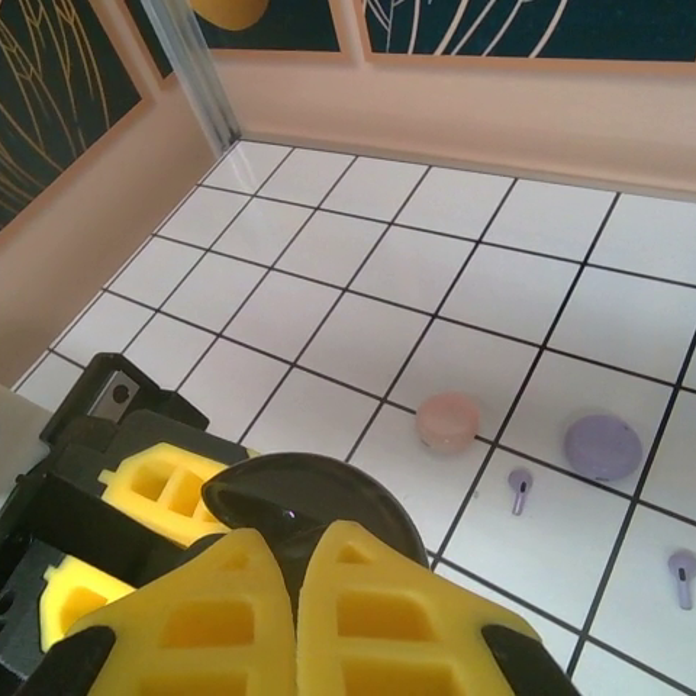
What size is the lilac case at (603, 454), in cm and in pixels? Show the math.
Actual size ≈ 4.9 cm
Edges: (603, 413), (603, 480)
Apparent size = 480 − 413 = 67 px
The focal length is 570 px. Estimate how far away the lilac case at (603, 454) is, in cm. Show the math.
Depth = focal length × actual size ÷ apparent size = 570 × 4.9 ÷ 67 = 41.7 cm
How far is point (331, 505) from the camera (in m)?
0.103
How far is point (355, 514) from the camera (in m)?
0.102
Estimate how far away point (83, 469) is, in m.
0.147
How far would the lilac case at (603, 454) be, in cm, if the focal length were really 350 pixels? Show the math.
Depth = focal length × actual size ÷ apparent size = 350 × 4.9 ÷ 67 = 25.6 cm
